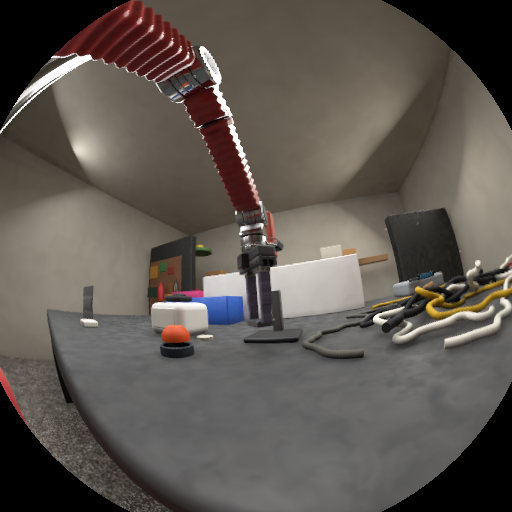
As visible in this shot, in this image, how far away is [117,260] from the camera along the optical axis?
7.264 ft

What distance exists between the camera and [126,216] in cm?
246.0

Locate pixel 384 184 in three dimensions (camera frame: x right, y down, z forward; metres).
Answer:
(2.448, -1.362, 2.433)

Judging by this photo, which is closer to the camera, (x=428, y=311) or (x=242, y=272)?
(x=428, y=311)

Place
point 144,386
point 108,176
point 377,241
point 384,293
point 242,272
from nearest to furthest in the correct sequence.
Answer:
point 144,386
point 242,272
point 108,176
point 384,293
point 377,241

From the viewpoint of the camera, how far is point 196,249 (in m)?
2.627

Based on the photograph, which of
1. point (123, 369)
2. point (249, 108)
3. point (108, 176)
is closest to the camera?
point (123, 369)

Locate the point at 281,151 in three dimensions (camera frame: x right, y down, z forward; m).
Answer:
(0.327, -1.338, 1.906)

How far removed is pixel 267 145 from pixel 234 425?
2278mm

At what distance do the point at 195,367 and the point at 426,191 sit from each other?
11.276 feet

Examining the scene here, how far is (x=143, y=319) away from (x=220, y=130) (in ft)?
4.489

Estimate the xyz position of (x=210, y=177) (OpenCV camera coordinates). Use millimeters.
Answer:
(-668, -1152, 2284)

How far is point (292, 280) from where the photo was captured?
3.457ft

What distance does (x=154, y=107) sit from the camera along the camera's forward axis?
1.033 meters

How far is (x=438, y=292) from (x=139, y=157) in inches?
108.83

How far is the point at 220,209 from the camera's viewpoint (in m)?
3.190

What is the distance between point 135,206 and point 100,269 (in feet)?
4.450

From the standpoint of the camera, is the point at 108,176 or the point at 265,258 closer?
the point at 265,258

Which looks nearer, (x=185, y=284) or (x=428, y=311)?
(x=428, y=311)

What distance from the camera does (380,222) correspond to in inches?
105.17

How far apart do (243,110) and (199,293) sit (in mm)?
2181

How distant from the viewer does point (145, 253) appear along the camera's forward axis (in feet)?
9.282

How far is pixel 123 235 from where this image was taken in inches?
93.70
